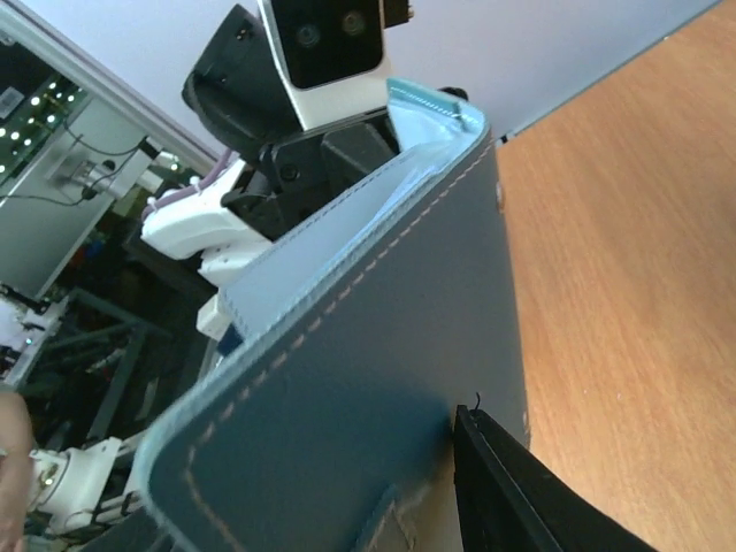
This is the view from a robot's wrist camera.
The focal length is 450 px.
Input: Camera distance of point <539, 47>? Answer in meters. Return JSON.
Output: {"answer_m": 0.573}
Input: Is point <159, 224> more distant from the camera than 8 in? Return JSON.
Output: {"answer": true}
